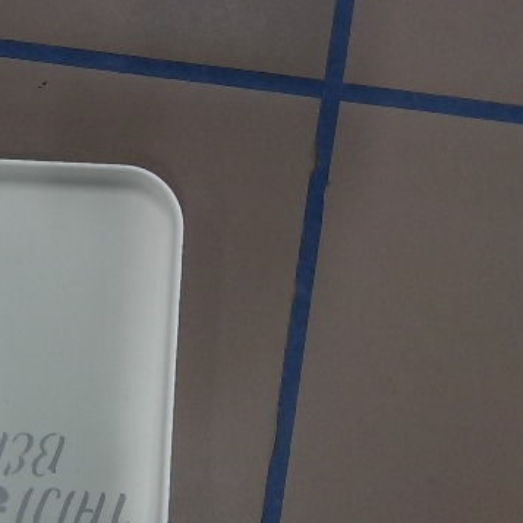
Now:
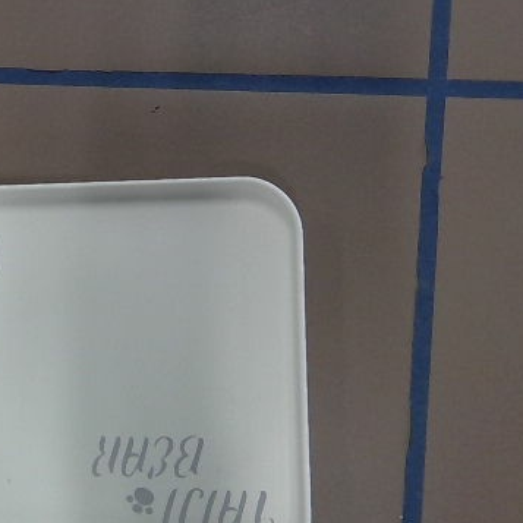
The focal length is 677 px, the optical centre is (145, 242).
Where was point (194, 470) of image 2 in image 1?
[52, 470]
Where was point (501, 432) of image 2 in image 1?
[364, 445]
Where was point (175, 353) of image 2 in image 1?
[42, 346]
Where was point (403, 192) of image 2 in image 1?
[289, 195]
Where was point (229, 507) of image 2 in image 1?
[86, 509]
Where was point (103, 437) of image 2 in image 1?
out of view
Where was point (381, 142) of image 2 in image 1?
[272, 142]
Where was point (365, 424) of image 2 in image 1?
[232, 429]
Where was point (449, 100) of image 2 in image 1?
[342, 104]
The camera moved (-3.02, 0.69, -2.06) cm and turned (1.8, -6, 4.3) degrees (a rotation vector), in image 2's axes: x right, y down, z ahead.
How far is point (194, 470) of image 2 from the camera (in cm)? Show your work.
In image 1: (52, 470)
Lens distortion: small
With the camera's turn undone = (52, 470) rotated by (-1.8, 6, -4.3) degrees = (141, 496)
Parallax in x = 141 - 194 = -53 px
Pixels from centre = 141 - 145 = -4 px
Depth = (focal length × move right - pixels from centre × move ahead) / parallax = (677 × (-3.02) - (-4) × (-2.06)) / (-53) = (-2044.54 - 8.24) / (-53) = -2052.78 / (-53) = 38.7 cm
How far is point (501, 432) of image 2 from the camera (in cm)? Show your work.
In image 1: (364, 445)
Lens distortion: small
With the camera's turn undone = (364, 445) rotated by (-1.8, 6, -4.3) degrees = (464, 457)
Parallax in x = 464 - 501 = -37 px
Pixels from centre = 464 - 145 = 319 px
Depth = (focal length × move right - pixels from centre × move ahead) / parallax = (677 × (-3.02) - 319 × (-2.06)) / (-37) = (-2044.54 - (-657.14)) / (-37) = -1387.4 / (-37) = 37.5 cm
